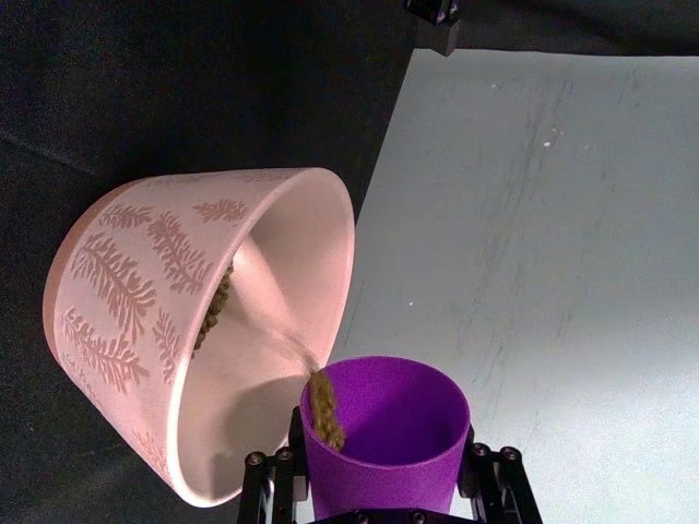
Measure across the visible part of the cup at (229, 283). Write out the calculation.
Actual size ≈ 12.2 cm
Edge pixels: (101, 412), (337, 177)
Apparent size = √((337 - 101)² + (412 - 177)²) = 333 px
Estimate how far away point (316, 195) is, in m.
0.184
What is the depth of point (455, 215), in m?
0.736
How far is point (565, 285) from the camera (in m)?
0.677
